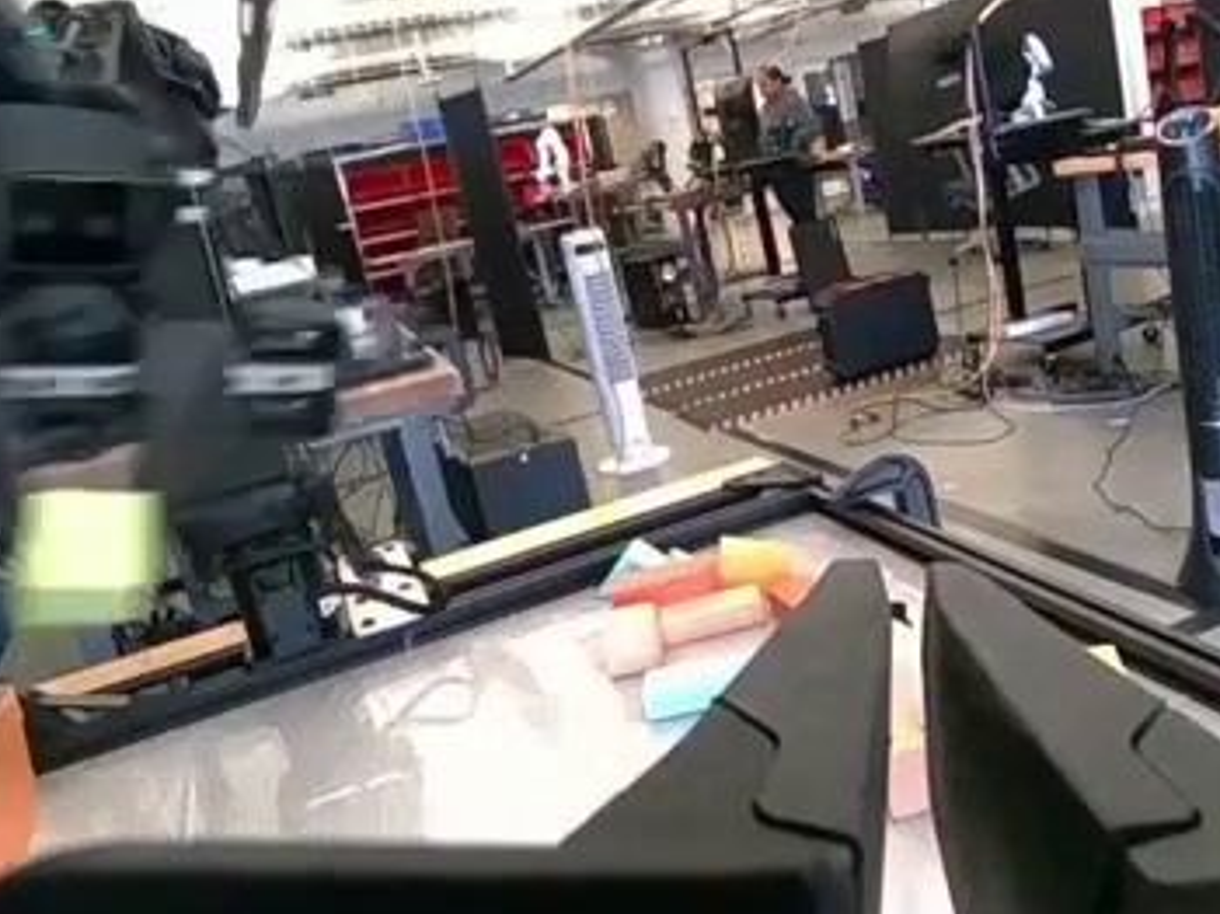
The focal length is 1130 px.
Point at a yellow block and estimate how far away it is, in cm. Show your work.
Location: (88, 538)
Endpoints: (88, 493), (88, 626)
Size in the image = 626 - 493 = 133 px
True size ~ 4.0 cm
Depth = focal length * true size / size in the image = 1130 * 4.0 / 133 = 34.0 cm
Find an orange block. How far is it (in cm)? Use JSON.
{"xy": [684, 580], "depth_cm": 70.1}
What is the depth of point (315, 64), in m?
4.965
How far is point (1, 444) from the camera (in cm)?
33.6
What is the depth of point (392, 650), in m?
0.753
